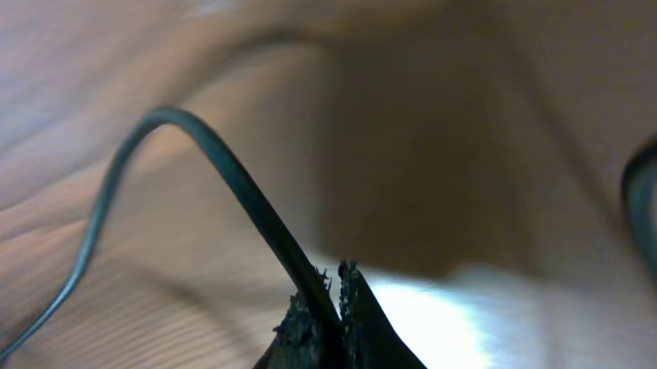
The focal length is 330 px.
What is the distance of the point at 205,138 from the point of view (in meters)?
0.13

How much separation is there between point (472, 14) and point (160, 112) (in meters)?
0.12

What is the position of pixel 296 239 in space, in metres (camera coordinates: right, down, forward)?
(-0.011, 0.021, 0.125)

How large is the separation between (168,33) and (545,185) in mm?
145

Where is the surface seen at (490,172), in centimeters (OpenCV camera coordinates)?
(5.1, -0.3, 10.3)

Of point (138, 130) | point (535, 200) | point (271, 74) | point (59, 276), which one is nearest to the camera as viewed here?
point (535, 200)

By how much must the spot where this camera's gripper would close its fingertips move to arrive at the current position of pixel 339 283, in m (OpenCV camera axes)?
(0.005, 0.002, 0.027)

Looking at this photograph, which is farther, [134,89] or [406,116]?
[134,89]

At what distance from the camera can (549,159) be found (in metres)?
0.10

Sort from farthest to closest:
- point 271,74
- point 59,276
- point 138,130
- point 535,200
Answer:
point 59,276, point 138,130, point 271,74, point 535,200

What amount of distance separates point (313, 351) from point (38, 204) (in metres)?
0.18

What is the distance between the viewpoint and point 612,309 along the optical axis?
0.10 metres

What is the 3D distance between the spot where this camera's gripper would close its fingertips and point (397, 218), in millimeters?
38

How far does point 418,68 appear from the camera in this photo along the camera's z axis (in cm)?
10.5

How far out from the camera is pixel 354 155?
0.376 feet

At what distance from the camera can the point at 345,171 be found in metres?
0.12

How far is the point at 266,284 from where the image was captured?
0.13 metres

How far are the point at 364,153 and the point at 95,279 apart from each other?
0.473 ft

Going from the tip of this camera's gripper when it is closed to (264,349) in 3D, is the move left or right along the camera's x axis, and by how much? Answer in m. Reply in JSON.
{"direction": "left", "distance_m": 0.025}

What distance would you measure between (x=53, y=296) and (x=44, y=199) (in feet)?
0.17

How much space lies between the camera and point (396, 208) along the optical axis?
113 mm

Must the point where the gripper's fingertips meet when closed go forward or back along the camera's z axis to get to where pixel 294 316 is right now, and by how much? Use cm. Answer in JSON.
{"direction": "back", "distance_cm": 2.0}

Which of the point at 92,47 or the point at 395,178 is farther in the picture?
the point at 92,47

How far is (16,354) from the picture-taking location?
0.18 metres

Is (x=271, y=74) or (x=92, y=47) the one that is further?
(x=92, y=47)

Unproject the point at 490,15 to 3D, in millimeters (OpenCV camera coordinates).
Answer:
(49, -50, 98)

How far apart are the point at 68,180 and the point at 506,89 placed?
7.39 inches
